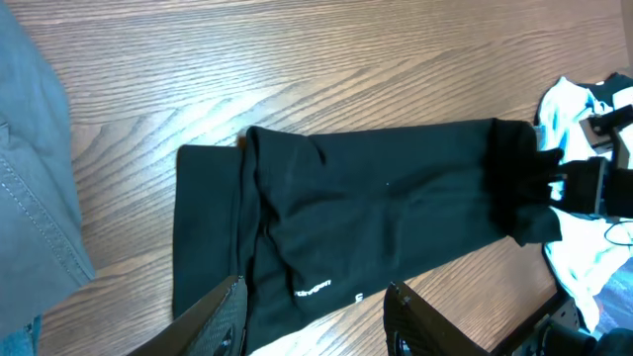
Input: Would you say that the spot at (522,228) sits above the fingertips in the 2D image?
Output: Yes.
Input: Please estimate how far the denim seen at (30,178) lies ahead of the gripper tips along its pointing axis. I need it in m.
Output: The fingertips would draw even with the denim seen at (30,178) after a forward move of 0.107 meters.
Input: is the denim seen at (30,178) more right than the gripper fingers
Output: No.
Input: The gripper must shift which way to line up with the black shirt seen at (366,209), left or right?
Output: Aligning the TCP with the black shirt seen at (366,209) requires a shift to the right.
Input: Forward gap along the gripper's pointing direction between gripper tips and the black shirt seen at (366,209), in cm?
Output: Measured along the approach axis, the fingertips are short of the black shirt seen at (366,209) by 26.1 centimeters.
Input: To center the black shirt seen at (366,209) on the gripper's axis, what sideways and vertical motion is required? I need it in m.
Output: The alignment correction needed for the black shirt seen at (366,209) in the end effector's frame is 0.059 meters to the right and 0.131 meters down.
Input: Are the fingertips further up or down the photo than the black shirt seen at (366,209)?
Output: In the photo, the fingertips appear further down.
